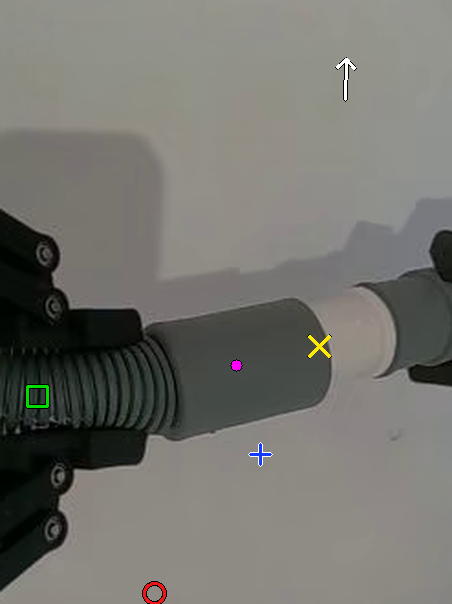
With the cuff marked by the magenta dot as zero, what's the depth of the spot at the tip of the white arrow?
Around 6.4 cm deeper.
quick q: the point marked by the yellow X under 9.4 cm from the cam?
no
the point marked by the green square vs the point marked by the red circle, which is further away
The point marked by the red circle is further away.
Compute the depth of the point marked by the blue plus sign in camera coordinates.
Around 32.7 cm.
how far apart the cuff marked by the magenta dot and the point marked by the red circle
Estimated: 22.1 cm.
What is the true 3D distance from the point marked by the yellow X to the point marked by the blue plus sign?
Estimated: 15.6 cm.
